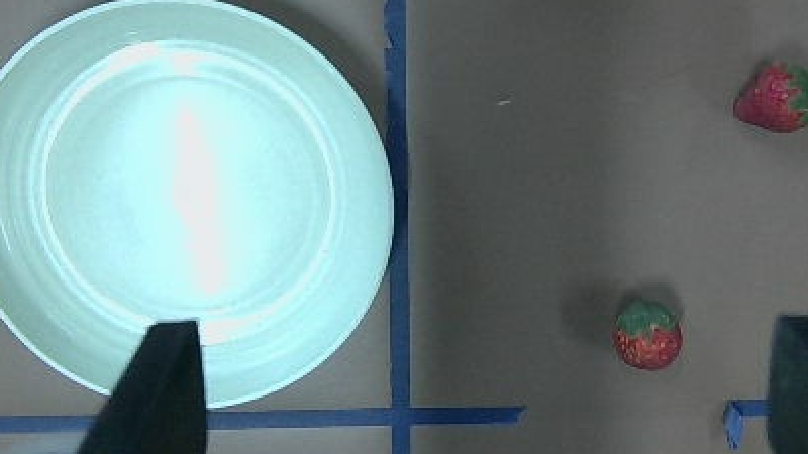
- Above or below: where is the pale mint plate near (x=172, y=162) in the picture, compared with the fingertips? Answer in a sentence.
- In the picture, the pale mint plate near (x=172, y=162) is above the fingertips.
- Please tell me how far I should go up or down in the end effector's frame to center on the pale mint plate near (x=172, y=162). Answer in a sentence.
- It's 4.1 cm down.
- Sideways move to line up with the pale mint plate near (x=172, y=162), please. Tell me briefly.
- Something like 13.2 cm to the left.
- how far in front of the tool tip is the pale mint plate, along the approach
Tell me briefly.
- Roughly 28.0 cm ahead of the tips.
